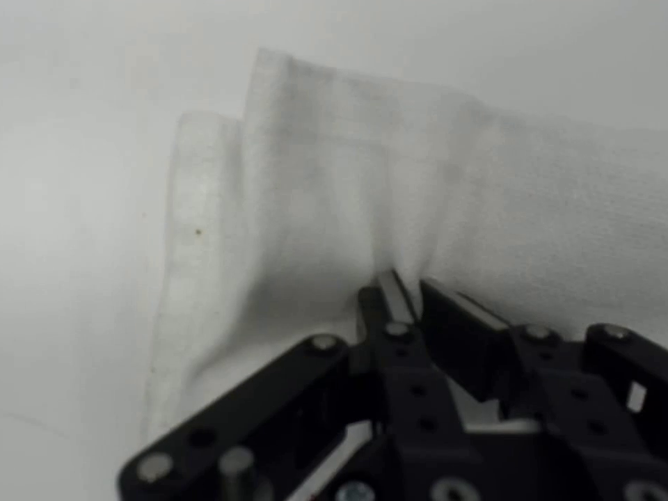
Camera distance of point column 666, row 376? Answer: Estimated at 11.2 cm.
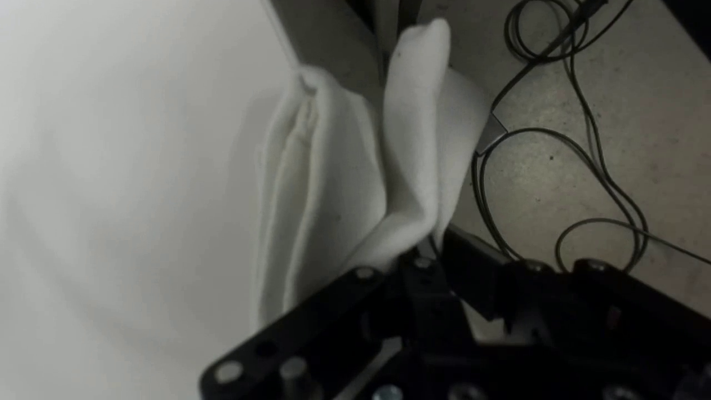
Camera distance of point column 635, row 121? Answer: Estimated at 91.6 cm.
